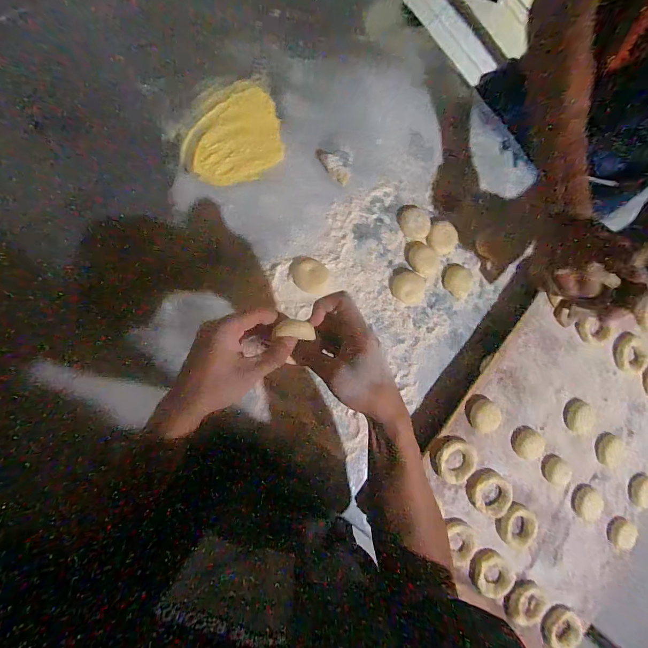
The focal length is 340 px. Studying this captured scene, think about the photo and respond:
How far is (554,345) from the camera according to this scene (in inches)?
22.04

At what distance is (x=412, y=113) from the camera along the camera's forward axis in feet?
1.754

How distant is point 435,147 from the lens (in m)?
0.544

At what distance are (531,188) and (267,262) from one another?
425 millimetres

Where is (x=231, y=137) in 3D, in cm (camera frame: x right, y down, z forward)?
(-12.7, -25.5, 46.9)

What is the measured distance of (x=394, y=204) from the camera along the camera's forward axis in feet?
1.752

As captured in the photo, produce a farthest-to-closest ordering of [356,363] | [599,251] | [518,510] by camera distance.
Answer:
[518,510]
[599,251]
[356,363]

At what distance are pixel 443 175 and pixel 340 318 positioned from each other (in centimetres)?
36.7

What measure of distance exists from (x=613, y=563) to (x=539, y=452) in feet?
0.798

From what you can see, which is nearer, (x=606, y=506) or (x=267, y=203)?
(x=267, y=203)

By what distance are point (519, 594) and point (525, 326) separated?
41.8cm

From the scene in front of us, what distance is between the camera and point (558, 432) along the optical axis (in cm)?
56.3

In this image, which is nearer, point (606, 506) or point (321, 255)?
point (321, 255)

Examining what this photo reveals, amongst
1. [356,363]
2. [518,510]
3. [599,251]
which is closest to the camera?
[356,363]

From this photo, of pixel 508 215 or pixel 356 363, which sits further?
pixel 508 215

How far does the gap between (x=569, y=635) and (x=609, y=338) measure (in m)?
0.491

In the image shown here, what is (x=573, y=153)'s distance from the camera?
487 millimetres

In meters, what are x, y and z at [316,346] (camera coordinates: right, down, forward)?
(-0.007, 0.023, 0.352)

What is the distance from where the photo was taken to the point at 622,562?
0.583 metres

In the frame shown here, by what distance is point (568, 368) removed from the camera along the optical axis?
56.7 centimetres

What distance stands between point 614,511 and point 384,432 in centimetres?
54.8

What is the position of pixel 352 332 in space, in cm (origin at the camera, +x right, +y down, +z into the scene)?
(2.8, 0.9, 34.0)

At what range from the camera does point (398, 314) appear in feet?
1.761
